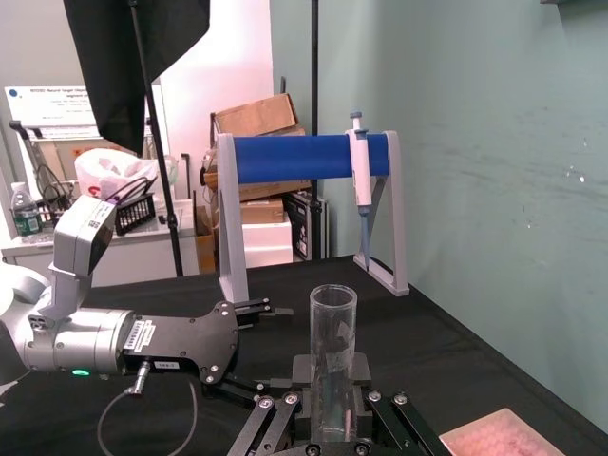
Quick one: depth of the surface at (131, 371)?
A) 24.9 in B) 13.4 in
B)

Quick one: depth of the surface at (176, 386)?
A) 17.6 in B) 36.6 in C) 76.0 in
A)

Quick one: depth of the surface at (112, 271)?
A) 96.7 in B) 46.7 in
B)

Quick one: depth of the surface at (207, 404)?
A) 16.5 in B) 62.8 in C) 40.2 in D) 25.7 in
A)

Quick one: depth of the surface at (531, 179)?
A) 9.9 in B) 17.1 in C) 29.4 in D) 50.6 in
C)

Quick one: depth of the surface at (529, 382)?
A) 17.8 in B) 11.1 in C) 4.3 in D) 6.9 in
A)

